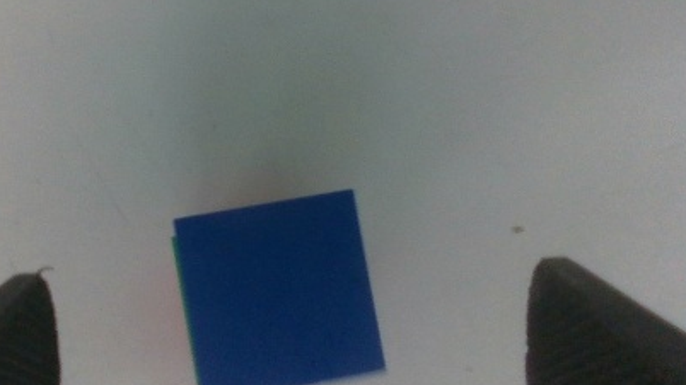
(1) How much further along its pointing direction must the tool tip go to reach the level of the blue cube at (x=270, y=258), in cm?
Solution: 10.3
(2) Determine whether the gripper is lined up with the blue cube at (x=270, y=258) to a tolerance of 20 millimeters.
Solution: Nope
